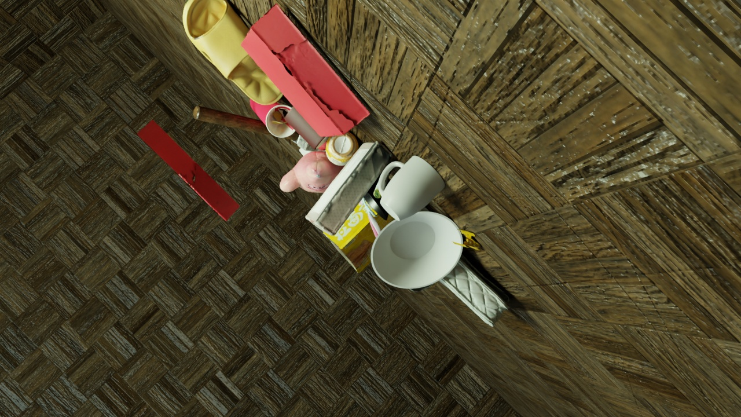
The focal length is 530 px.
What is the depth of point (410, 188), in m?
0.818
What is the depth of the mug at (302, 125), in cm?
104.3
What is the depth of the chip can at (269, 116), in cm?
120.8
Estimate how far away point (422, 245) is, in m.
0.979
